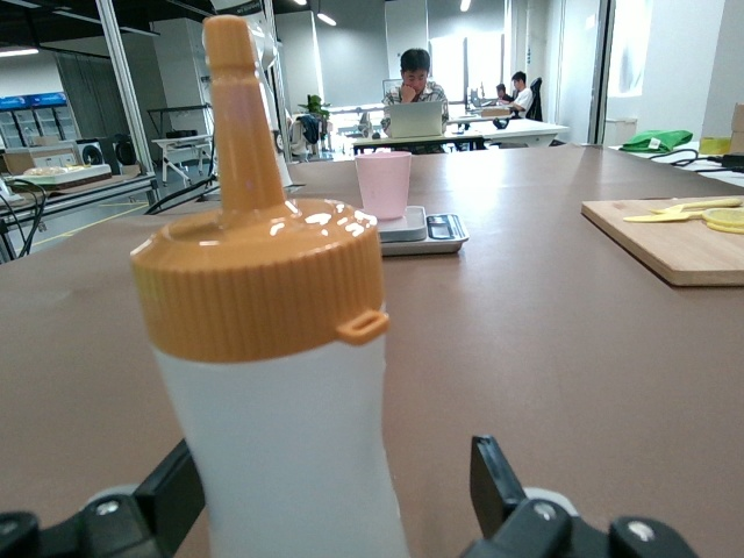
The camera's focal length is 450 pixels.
The bottle at (259, 290) is at a depth of 8.1 cm.
Lining my fingers up with the bottle at (259, 290) takes a sideways move of 1.1 cm to the left.
